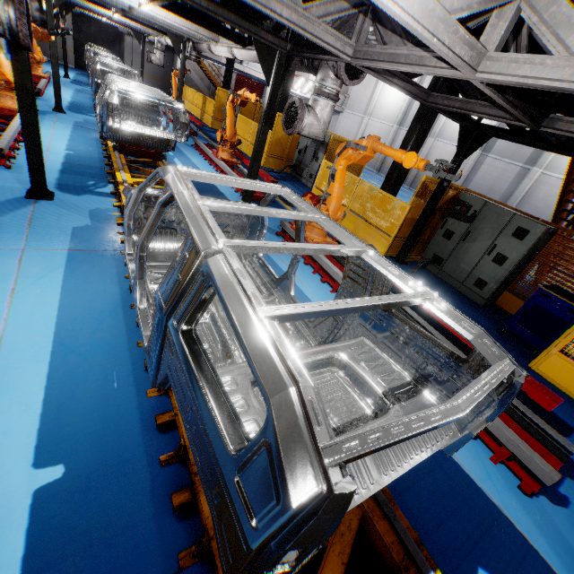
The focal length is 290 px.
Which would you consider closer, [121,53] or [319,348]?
[319,348]

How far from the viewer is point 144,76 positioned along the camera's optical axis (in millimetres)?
24438

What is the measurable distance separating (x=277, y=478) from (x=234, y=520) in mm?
271

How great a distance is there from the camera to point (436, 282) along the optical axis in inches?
300

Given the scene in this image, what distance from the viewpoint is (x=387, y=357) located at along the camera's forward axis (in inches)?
98.7

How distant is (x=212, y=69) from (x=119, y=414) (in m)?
40.8

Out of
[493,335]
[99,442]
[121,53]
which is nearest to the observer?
[99,442]

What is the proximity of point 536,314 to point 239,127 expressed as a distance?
14986mm

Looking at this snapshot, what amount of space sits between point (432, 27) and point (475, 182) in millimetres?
22648

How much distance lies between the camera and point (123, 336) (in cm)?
316

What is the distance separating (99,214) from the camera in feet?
16.9

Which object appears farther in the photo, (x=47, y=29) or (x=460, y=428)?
(x=47, y=29)

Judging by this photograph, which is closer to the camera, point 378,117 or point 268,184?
point 268,184

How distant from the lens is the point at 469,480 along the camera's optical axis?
9.91 ft

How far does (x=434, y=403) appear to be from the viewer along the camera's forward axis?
214 centimetres

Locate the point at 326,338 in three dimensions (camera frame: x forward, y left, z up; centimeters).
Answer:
(318, -44, -57)

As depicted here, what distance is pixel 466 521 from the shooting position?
265 centimetres

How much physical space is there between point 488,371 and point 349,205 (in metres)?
8.04

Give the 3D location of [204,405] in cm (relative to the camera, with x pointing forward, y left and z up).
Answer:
(120, 34, -50)

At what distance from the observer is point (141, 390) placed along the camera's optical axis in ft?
8.95

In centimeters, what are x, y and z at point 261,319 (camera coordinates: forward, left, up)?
(119, 11, -14)

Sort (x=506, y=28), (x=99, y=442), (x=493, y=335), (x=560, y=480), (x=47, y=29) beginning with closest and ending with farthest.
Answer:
1. (x=99, y=442)
2. (x=506, y=28)
3. (x=560, y=480)
4. (x=493, y=335)
5. (x=47, y=29)

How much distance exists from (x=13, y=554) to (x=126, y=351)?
162cm
